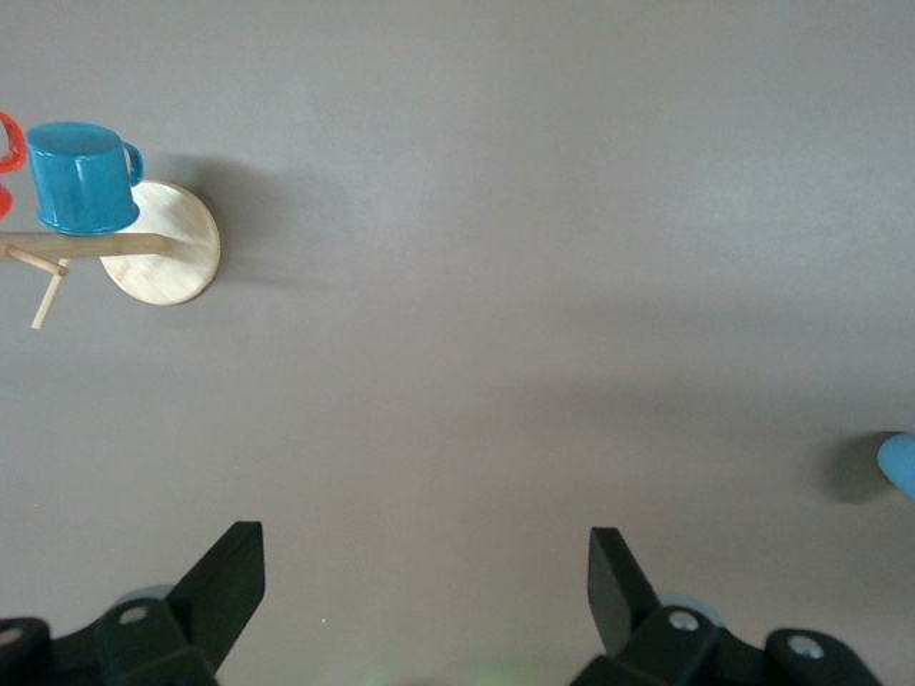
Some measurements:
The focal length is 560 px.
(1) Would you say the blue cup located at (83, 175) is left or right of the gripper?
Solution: Left.
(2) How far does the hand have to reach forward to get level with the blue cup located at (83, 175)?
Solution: 27.9 centimeters.
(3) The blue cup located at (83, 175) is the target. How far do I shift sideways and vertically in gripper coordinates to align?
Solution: 28.5 centimeters to the left / 17.4 centimeters up.
